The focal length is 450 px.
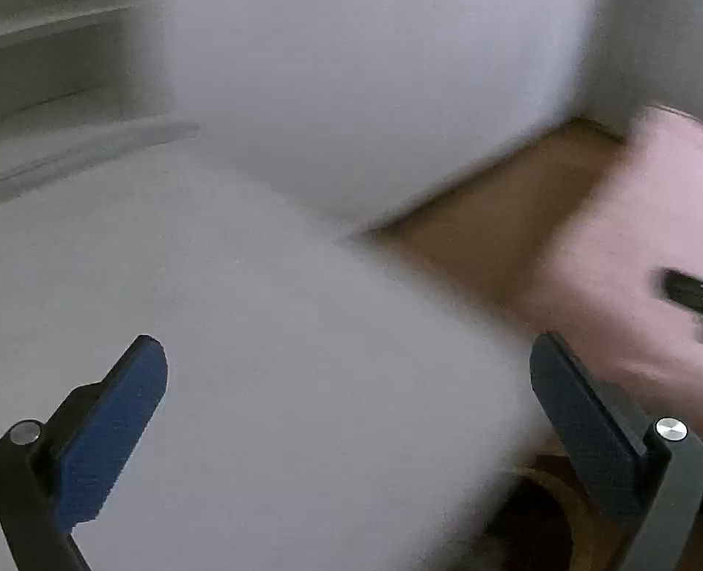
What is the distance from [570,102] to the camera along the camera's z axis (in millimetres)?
2050

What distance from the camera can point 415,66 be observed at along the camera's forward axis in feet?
3.077

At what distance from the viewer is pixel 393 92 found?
3.078ft

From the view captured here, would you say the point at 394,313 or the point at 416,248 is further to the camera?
the point at 416,248

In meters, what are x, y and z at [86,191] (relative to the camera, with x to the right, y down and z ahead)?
(-0.207, -0.066, 0.304)

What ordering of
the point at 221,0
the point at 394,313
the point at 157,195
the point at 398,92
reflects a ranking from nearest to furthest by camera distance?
the point at 394,313 → the point at 157,195 → the point at 221,0 → the point at 398,92

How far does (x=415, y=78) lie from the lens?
0.961 metres

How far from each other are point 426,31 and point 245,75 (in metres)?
0.481

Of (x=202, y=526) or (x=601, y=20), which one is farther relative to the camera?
(x=601, y=20)

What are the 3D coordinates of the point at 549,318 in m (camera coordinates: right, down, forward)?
(0.313, 0.061, 0.672)

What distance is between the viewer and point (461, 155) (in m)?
1.383

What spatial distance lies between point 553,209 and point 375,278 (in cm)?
155.2

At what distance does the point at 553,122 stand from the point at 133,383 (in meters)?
2.330

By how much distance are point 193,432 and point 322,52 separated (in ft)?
2.345

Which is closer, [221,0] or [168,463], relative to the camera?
[168,463]

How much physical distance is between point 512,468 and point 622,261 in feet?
2.205

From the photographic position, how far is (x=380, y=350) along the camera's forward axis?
242mm

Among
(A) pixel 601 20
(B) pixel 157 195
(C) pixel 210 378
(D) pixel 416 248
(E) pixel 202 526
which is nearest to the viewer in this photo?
(E) pixel 202 526

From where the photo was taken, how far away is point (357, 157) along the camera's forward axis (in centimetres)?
98.5

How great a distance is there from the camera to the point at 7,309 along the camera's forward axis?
0.212 metres

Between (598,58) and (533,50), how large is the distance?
3.739ft

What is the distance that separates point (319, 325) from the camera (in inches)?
9.78

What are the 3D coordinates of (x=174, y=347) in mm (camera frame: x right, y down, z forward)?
(-91, 35, 222)
